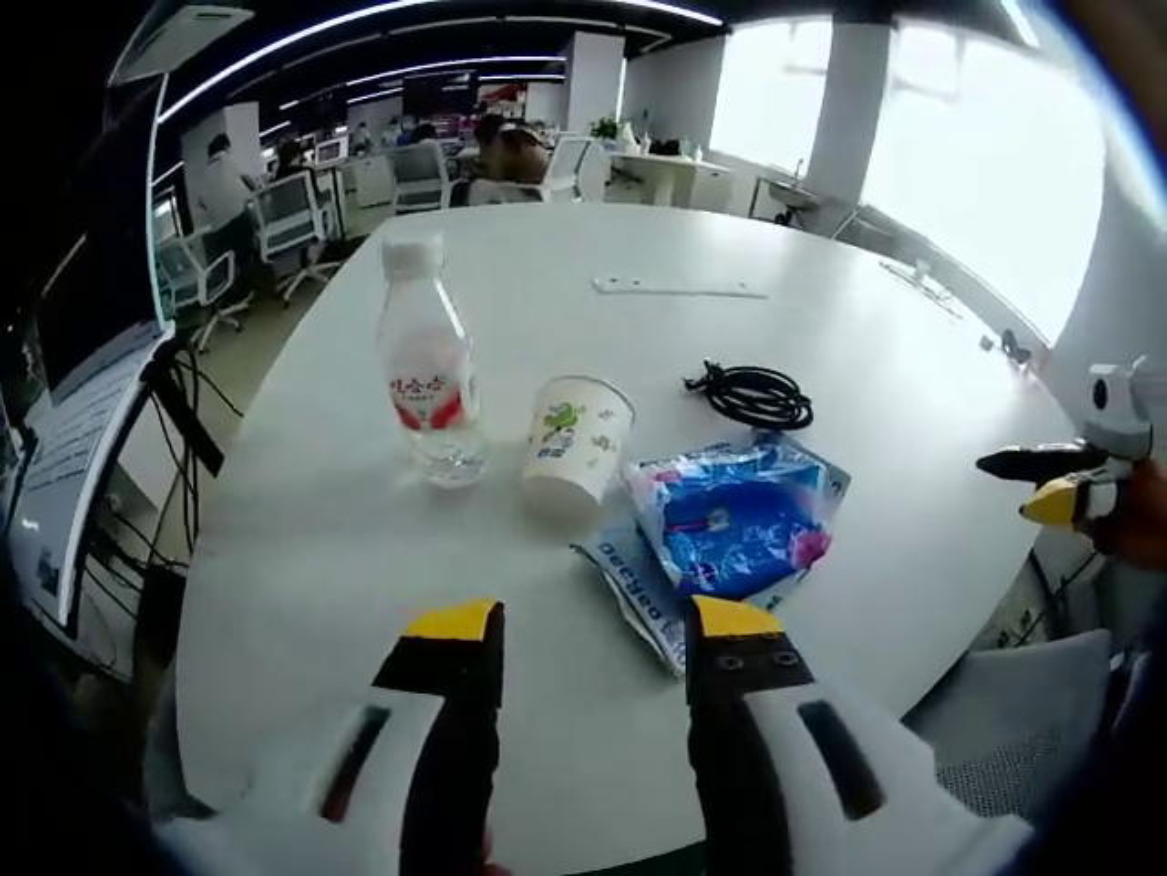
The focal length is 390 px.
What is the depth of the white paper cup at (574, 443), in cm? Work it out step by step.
Physical size ~ 9.6 cm
Opposite edges: (554, 516), (593, 379)
Size in the image = sqrt((593 - 554)**2 + (516 - 379)**2) = 142 px
Depth = focal length * physical size / size in the image = 390 * 9.6 / 142 = 26.4 cm
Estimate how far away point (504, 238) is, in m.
0.663
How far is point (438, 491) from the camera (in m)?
0.264
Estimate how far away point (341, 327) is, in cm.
41.5
